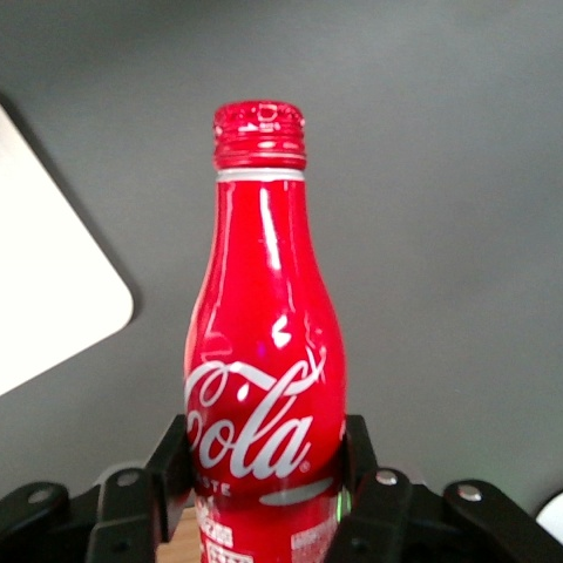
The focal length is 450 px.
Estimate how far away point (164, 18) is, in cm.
40.6
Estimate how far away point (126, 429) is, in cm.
51.7
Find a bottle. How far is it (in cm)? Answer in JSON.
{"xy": [264, 351], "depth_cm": 12.0}
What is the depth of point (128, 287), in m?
0.47
